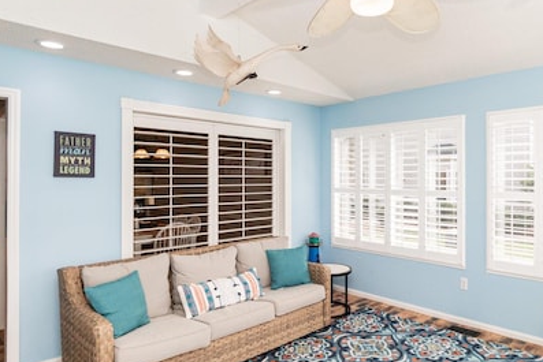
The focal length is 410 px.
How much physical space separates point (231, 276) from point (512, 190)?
2.75 meters

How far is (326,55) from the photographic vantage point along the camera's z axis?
4.16m

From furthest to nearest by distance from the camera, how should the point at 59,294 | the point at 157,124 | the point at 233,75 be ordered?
the point at 157,124 > the point at 59,294 > the point at 233,75

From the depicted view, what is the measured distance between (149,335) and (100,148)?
1.67 meters

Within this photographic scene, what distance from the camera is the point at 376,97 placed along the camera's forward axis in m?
4.79

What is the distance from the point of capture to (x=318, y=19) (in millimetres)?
2024

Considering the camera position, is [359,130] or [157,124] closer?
[157,124]

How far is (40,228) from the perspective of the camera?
350 centimetres

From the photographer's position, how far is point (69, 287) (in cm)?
335

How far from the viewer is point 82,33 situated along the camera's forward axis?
310cm

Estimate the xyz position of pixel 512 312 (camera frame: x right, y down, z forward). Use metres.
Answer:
(2.27, 1.24, 3.57)

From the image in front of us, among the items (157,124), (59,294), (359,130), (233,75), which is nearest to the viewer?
(233,75)

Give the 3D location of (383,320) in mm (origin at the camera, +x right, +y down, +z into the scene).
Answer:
(1184, 1452, 4151)

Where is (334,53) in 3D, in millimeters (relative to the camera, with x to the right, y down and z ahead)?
(660, -1305, 4081)

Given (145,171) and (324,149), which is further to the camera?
(324,149)

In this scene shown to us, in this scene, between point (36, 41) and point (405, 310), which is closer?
point (36, 41)

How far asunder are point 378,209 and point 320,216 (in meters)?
0.94

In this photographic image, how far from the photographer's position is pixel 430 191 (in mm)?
4246

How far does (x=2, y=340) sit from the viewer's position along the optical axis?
13.9ft

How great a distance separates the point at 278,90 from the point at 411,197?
193cm

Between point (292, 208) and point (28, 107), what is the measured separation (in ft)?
9.48

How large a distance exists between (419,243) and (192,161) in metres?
2.63

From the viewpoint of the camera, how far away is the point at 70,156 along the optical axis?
142 inches
